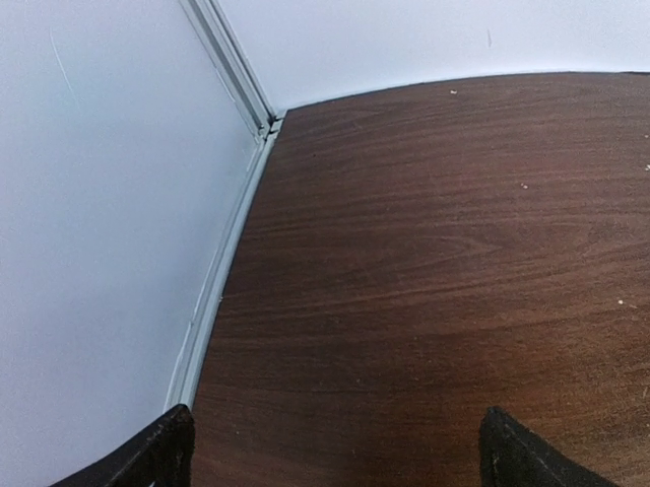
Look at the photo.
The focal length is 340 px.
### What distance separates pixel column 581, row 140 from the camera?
23.5 centimetres

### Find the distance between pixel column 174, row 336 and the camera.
25.6 centimetres

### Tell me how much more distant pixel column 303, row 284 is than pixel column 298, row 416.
5.6 centimetres

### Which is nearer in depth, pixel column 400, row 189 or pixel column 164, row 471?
Pixel column 164, row 471

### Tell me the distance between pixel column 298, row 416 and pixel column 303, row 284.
9.1 centimetres

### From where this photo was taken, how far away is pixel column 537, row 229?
20.2 centimetres

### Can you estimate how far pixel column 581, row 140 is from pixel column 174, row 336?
38.7 centimetres

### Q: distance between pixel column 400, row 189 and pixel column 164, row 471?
24.1 centimetres

